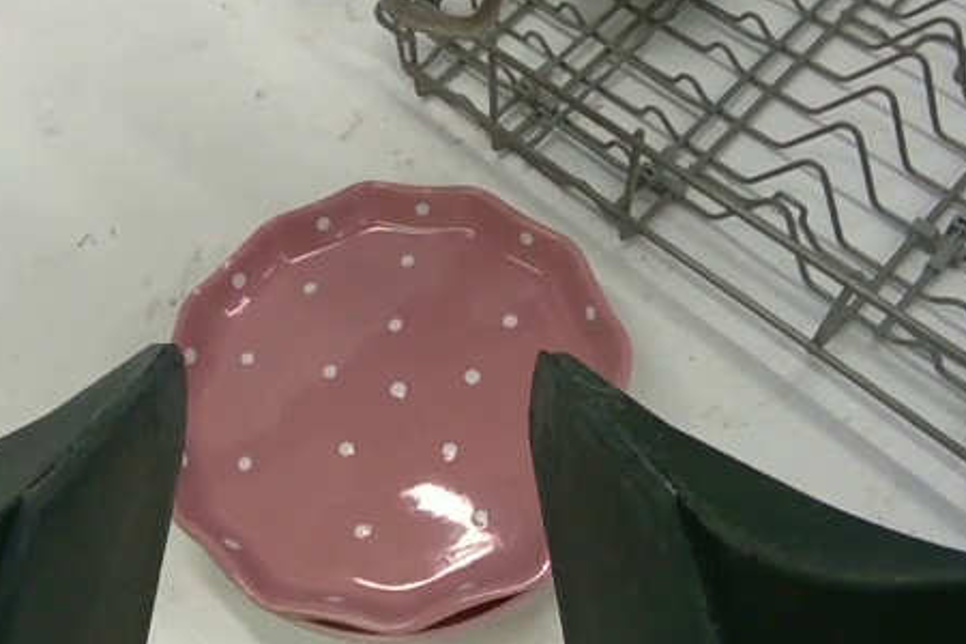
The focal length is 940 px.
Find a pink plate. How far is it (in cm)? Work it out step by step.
Pixel: (383, 310)
Edges: (291, 615), (468, 189)
Span in the image = √((468 − 291)² + (615 − 189)²) = 461 px
Real span ≈ 19.6 cm
Depth = focal length × real span / span in the image = 940 × 19.6 / 461 = 40.0 cm
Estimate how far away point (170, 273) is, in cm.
49.3
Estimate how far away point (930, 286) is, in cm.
43.5
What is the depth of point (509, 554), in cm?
34.5
